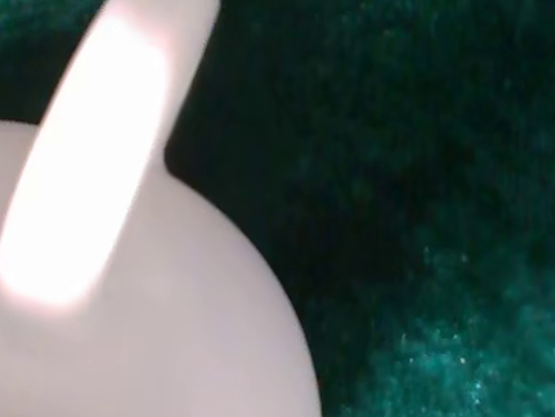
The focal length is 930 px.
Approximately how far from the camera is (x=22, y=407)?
93 mm

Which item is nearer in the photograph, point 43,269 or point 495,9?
point 43,269

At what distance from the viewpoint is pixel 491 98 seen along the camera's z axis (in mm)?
143

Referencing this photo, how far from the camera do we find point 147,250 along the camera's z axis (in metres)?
0.102

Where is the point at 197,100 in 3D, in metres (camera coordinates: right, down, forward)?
(-0.012, -0.017, 0.144)

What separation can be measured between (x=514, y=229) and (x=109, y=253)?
8.0cm

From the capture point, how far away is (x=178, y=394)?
0.330ft

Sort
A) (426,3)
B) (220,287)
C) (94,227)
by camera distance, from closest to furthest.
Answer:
(94,227)
(220,287)
(426,3)

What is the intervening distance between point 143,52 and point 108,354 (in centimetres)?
3.1

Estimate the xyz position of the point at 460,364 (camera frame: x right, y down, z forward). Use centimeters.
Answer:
(3.1, 2.7, 15.9)

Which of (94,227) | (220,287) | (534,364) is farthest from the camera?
(534,364)

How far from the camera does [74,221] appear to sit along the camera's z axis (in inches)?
3.47

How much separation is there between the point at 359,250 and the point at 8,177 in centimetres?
6.7

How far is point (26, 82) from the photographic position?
0.143 metres

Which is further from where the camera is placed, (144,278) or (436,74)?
(436,74)

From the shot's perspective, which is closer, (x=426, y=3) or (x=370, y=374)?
(x=426, y=3)

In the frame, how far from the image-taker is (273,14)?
0.139m

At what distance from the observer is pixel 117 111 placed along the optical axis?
3.41 inches

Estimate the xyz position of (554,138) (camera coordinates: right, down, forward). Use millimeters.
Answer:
(43, -11, 145)

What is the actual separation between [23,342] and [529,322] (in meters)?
0.092

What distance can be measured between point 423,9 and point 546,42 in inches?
0.75

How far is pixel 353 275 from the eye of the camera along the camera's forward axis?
0.502ft

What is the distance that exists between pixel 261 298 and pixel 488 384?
0.061 metres
